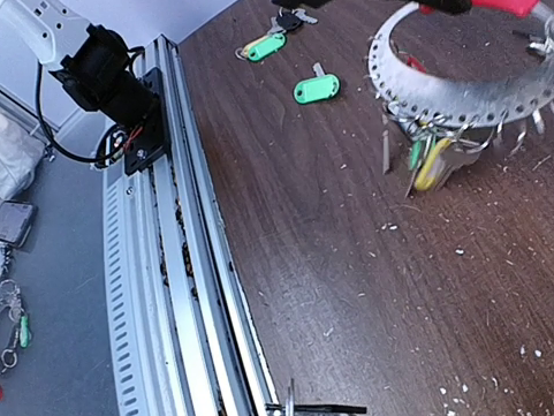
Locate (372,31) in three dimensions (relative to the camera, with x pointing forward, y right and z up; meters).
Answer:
(0.368, 0.097, 0.182)

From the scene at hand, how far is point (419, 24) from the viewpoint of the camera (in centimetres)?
34.0

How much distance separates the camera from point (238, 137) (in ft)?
1.28

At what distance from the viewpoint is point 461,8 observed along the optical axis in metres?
0.18

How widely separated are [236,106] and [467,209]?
0.27 meters

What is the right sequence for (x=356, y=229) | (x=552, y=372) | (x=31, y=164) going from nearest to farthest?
(x=552, y=372)
(x=356, y=229)
(x=31, y=164)

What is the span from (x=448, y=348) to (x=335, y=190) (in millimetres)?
146

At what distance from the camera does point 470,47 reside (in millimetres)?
299

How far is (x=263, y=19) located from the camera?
0.48 meters

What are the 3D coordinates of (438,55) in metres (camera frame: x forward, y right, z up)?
(0.312, 0.143, 0.137)

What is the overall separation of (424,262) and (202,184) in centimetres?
22.9

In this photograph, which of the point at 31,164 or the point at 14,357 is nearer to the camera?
the point at 14,357

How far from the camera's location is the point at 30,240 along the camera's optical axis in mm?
547

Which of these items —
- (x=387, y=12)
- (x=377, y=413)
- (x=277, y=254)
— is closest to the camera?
(x=377, y=413)

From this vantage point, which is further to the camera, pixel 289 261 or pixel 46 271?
pixel 46 271

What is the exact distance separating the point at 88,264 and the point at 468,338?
15.93 inches

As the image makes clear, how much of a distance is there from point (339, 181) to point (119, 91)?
1.000 ft

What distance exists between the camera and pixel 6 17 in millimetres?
307

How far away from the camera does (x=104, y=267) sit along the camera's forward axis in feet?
1.33

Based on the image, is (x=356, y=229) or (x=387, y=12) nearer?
(x=356, y=229)

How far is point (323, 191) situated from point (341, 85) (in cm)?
11.3

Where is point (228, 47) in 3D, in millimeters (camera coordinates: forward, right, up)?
(491, -65, 213)

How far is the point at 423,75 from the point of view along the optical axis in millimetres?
207
